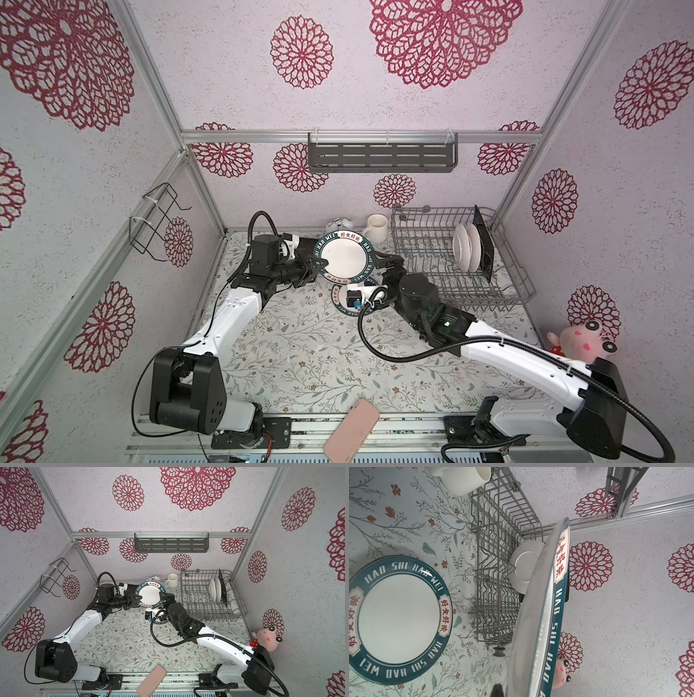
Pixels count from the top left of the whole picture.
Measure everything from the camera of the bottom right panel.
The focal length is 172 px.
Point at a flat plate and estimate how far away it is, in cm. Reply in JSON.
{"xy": [398, 619], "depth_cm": 26.1}
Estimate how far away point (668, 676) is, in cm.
60.7
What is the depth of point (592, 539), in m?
0.743
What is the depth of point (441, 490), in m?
0.350
